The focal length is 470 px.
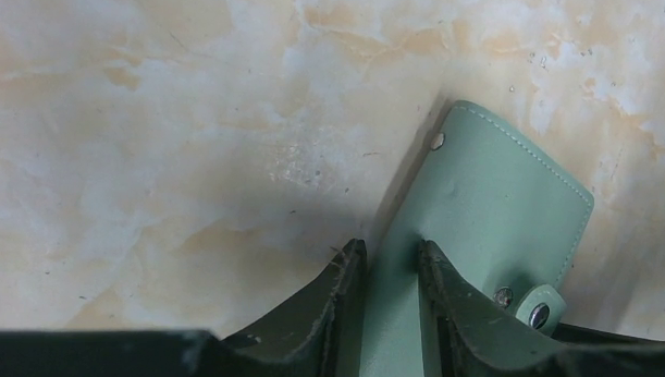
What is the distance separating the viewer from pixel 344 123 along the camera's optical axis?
0.144 meters

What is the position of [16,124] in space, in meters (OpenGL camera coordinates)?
(-0.069, 0.014, -0.111)

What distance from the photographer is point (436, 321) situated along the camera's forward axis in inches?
4.10

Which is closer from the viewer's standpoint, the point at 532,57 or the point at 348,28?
the point at 348,28

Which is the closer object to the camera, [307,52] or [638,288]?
[307,52]

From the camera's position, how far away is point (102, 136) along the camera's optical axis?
11.8 cm

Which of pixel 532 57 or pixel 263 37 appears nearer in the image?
pixel 263 37

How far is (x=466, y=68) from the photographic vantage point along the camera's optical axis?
15.9 centimetres

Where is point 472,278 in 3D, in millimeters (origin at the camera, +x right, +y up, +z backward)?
(48, -31, -157)

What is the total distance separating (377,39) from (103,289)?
10.1cm

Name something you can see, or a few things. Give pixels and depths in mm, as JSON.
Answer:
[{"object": "card holder", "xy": [496, 201], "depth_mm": 155}]

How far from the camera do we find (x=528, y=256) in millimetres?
164

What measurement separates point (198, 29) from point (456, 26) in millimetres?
82

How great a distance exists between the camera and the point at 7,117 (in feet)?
0.361

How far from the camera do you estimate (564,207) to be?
0.167 meters

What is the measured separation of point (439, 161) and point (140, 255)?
0.090 meters

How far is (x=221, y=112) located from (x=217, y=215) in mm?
28

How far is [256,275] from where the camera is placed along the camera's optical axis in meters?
0.141
